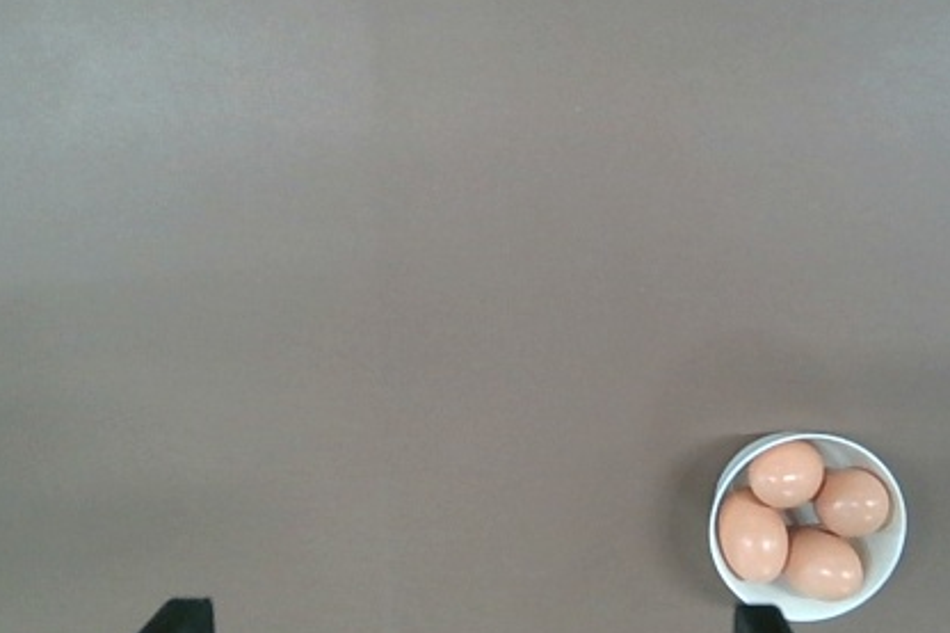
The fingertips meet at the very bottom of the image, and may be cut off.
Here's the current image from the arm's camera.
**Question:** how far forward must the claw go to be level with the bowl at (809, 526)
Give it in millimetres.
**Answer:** 371mm

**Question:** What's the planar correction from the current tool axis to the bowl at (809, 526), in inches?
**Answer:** 7.2in right and 4.9in down

